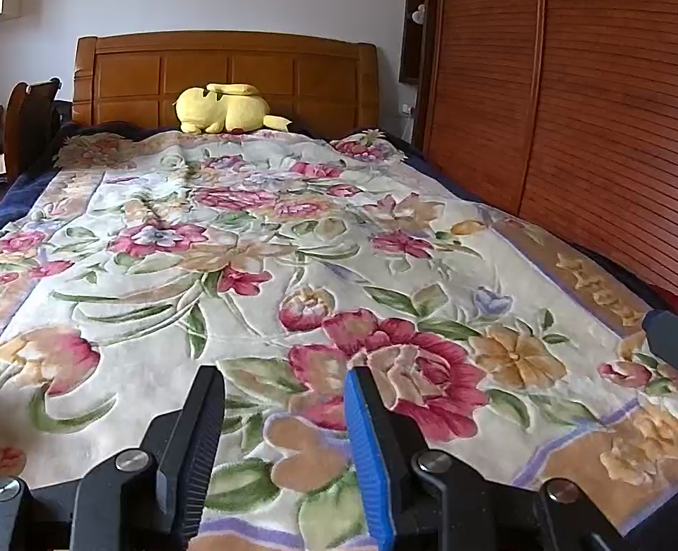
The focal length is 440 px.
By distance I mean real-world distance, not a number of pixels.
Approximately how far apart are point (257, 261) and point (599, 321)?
0.512 meters

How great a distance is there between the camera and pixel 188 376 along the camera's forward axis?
15.28 inches

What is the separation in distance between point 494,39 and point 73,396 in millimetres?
1551

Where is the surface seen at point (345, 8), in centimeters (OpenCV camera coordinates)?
(6.6, -129.2, 185.8)

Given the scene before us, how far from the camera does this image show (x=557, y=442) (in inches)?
13.57

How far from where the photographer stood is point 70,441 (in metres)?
0.307

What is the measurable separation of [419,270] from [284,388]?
331mm

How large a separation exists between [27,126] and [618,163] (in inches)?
66.83

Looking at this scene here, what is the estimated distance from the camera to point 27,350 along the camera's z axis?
0.401 metres

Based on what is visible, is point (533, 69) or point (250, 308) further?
point (533, 69)

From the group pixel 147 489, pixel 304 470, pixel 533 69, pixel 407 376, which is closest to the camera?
pixel 147 489

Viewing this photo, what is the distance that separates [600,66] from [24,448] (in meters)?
1.343

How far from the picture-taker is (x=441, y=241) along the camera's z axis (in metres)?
0.761

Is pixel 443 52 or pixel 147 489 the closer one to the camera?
pixel 147 489

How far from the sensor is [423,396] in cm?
39.3

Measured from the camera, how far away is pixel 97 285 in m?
0.541

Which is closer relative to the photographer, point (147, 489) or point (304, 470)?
point (147, 489)

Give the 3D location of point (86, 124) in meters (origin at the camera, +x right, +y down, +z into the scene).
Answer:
(-1.096, -0.676, 1.624)

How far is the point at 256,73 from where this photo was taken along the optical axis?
1823 mm

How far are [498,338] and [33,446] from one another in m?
0.504

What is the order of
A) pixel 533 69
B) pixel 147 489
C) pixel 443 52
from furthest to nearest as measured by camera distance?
1. pixel 443 52
2. pixel 533 69
3. pixel 147 489

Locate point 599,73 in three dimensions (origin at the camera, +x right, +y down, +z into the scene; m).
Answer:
(0.702, -0.518, 0.917)

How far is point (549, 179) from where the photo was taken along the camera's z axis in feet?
3.806
